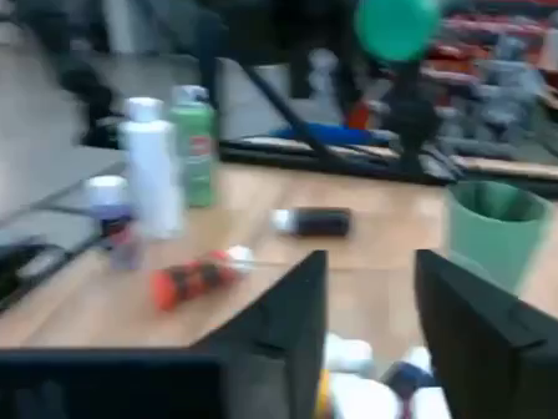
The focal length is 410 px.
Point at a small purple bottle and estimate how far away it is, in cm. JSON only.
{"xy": [106, 187], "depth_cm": 39.4}
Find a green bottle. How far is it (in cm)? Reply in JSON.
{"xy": [192, 111], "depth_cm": 52.0}
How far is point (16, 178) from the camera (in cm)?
252.8
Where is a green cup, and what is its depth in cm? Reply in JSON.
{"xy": [496, 200], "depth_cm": 37.6}
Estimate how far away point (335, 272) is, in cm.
46.7
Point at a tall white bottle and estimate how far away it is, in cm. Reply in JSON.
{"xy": [147, 131], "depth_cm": 44.3}
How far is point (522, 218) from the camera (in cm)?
35.3
